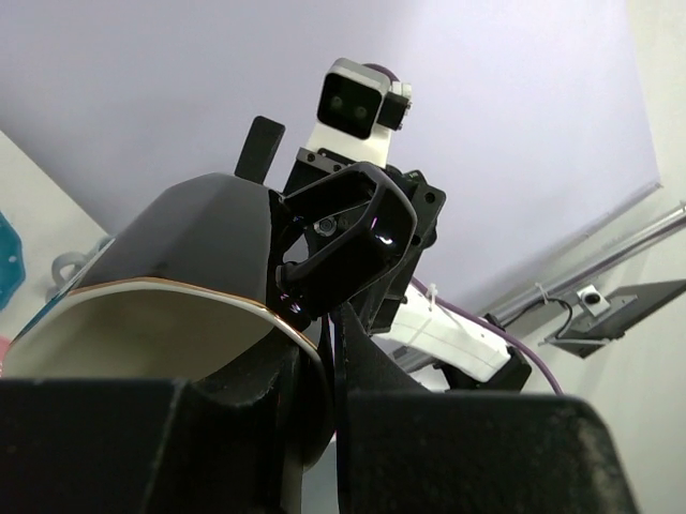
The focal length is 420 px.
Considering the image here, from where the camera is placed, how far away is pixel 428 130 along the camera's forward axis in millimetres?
700

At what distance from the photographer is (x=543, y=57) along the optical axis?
673mm

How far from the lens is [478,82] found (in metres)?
0.677

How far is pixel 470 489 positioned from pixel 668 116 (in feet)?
3.229

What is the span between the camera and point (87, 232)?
602 millimetres

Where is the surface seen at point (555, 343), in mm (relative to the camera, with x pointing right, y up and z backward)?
(379, -147, -736)

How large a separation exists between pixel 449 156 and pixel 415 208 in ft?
1.632

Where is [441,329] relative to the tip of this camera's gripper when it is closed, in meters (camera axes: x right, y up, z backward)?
(0.112, -0.056, -0.297)

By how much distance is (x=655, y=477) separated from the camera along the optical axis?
132.7 cm

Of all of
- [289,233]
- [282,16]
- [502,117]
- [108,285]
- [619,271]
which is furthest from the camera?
[619,271]

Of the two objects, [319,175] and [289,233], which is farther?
[319,175]

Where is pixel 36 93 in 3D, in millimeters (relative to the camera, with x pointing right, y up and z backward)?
(-433, 236, -590)

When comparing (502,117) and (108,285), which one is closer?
(108,285)

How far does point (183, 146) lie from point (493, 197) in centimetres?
54.1

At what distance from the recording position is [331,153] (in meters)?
0.298

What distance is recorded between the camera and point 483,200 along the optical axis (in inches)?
30.32

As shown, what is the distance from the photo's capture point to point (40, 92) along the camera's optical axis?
0.590 m

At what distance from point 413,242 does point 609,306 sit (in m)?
0.720

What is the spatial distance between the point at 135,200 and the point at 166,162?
8.5 cm

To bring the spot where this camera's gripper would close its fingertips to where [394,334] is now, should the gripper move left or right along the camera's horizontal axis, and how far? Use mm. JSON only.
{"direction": "right", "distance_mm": 61}

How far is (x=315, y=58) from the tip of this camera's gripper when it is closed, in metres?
0.556

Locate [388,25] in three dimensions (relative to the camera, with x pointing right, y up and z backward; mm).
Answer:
(70, 350, -620)

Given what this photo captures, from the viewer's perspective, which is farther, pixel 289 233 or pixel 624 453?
pixel 624 453

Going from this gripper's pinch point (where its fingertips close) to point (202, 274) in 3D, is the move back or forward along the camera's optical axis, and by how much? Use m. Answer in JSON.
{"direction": "back", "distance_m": 0.056}

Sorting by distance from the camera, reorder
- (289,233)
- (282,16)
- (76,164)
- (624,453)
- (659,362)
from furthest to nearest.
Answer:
(624,453), (659,362), (76,164), (282,16), (289,233)

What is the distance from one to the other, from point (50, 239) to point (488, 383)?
0.574 meters

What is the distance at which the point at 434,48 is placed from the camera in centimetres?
64.5
